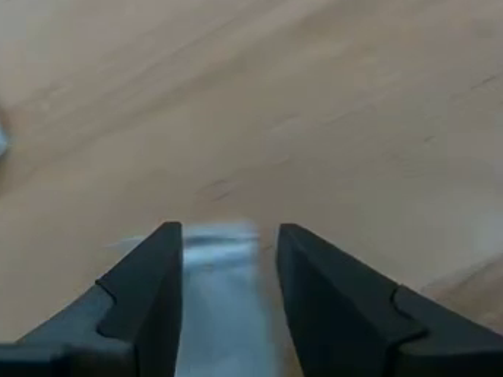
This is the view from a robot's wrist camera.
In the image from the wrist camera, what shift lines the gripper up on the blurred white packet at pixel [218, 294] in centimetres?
left by 0.4, down by 1.0

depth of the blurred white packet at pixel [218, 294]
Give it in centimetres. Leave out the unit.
11.0

